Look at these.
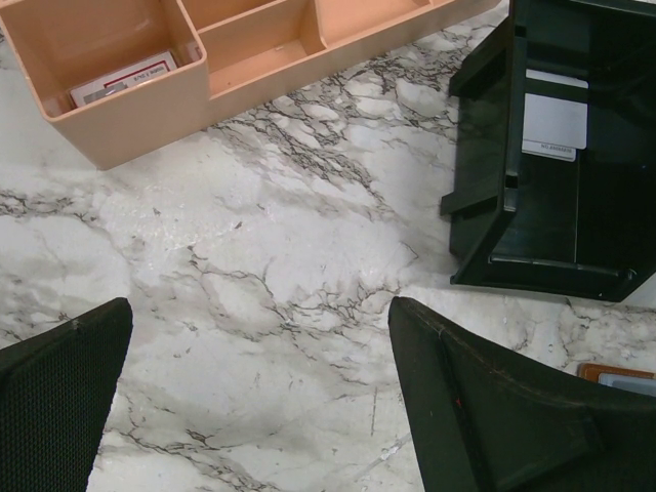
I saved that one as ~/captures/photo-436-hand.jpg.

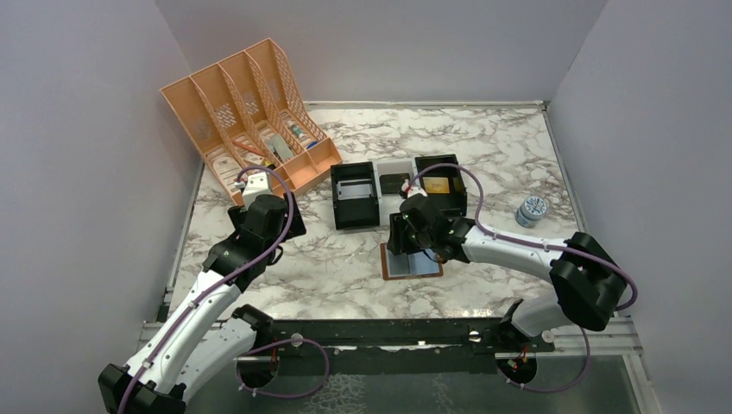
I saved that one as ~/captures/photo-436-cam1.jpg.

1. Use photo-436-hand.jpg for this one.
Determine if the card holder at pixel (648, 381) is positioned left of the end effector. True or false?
false
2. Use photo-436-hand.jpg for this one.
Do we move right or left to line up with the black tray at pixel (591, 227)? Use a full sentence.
With respect to the fingers, the black tray at pixel (591, 227) is located on the right.
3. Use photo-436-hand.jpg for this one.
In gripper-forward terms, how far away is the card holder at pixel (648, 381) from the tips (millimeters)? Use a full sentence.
The forward distance from the fingertips along the gripper's axis to the card holder at pixel (648, 381) is 49 mm.
